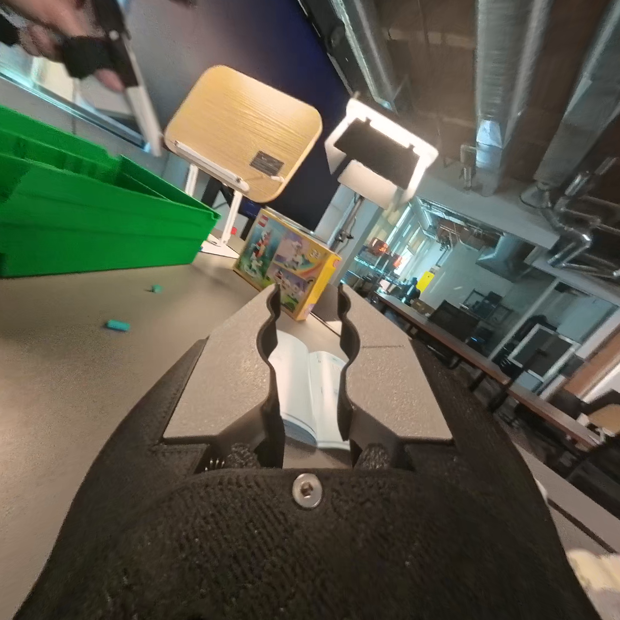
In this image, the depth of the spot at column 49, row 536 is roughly eleven centimetres.
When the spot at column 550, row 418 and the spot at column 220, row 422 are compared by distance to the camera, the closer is the spot at column 220, row 422.
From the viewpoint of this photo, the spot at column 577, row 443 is one hundred sixty-five centimetres away.
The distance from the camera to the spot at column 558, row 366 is one hundred fifty-nine centimetres.
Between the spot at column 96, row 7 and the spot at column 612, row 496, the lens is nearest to the spot at column 96, row 7.
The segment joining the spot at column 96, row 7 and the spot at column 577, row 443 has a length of two hundred sixty-one centimetres.
